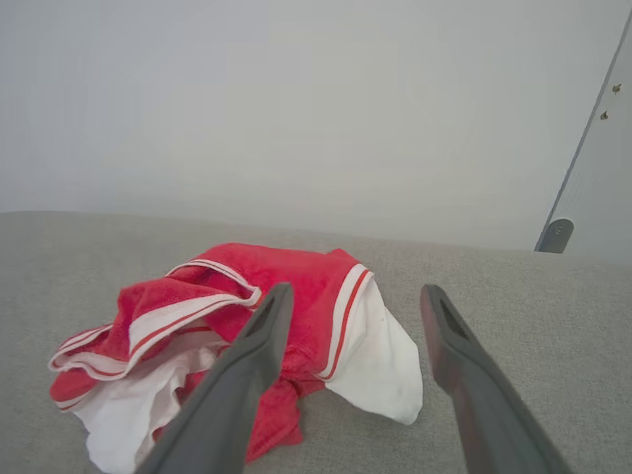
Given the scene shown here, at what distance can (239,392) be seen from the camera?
74mm

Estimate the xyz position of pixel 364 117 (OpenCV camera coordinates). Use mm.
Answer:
(70, -172, 465)

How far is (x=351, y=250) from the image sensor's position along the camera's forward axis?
36.9 cm

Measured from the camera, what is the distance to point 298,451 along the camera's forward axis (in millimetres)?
214

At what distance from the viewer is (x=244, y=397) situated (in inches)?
2.94

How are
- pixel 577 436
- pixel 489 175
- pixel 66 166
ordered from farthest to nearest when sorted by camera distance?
pixel 66 166
pixel 489 175
pixel 577 436

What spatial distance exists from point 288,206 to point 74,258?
31.1 centimetres

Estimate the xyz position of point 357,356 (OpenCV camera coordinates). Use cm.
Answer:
(3.0, 8.4, 22.7)

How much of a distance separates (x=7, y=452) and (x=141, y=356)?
0.146 m

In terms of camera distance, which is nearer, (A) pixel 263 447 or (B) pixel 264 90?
(A) pixel 263 447

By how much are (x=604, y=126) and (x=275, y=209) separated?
54.0 centimetres

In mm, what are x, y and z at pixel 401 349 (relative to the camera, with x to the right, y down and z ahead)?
(63, 83, 235)

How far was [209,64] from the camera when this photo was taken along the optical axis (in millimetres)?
485

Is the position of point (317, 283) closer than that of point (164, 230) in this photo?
Yes

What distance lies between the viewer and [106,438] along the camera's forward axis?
20.6cm

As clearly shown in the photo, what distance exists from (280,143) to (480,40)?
313 mm

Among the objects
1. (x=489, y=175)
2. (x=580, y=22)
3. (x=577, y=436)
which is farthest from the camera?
(x=489, y=175)

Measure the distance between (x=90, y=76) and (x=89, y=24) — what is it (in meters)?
0.081

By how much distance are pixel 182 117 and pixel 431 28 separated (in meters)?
0.398

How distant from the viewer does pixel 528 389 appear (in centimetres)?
21.9

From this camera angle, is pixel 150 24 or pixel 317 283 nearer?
pixel 317 283

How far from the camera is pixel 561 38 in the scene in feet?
1.127

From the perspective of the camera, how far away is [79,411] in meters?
0.242
